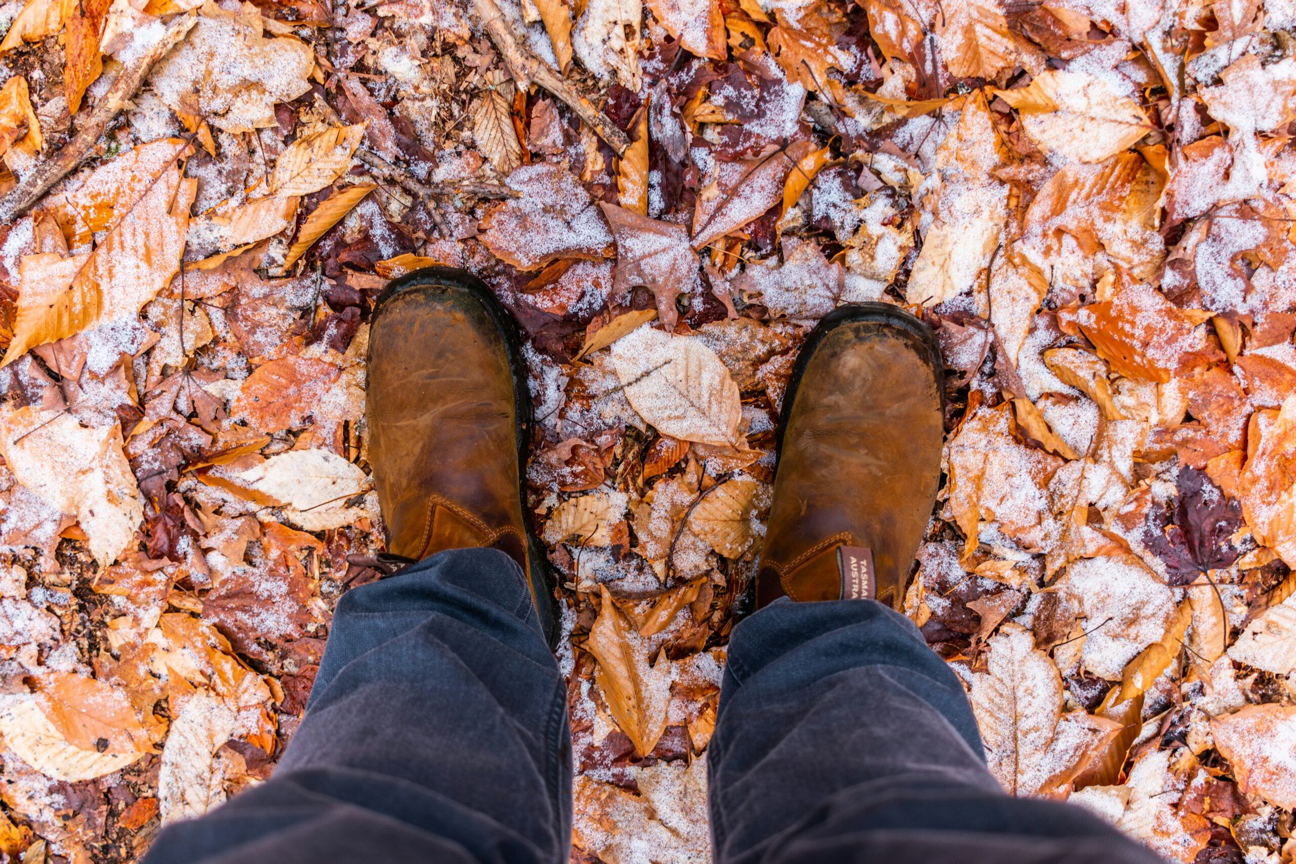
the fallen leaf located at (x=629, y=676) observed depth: 476 mm
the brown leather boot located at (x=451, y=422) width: 99 mm
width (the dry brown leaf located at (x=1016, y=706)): 56 mm
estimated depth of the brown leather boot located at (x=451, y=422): 464 mm
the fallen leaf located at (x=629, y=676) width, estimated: 47 mm
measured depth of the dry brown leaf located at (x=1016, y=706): 478 mm
